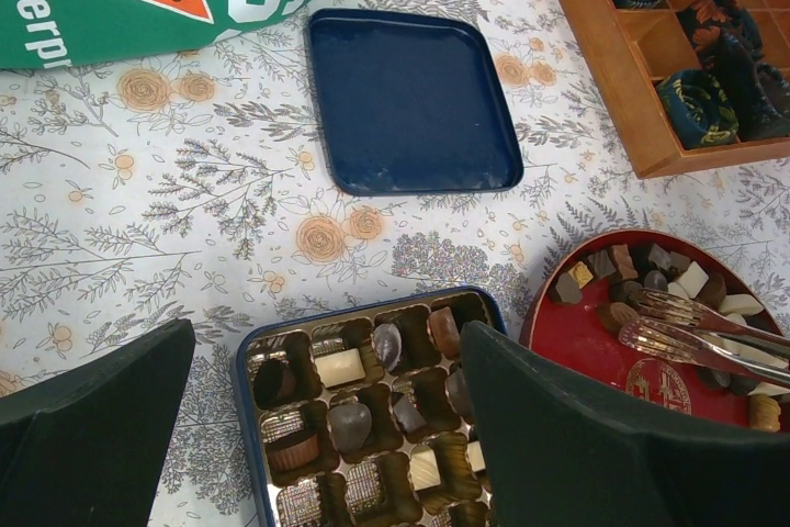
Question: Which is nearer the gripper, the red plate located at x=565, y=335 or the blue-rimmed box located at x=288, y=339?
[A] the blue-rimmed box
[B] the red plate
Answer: [A] the blue-rimmed box

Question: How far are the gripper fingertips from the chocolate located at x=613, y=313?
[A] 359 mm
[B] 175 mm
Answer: [A] 359 mm

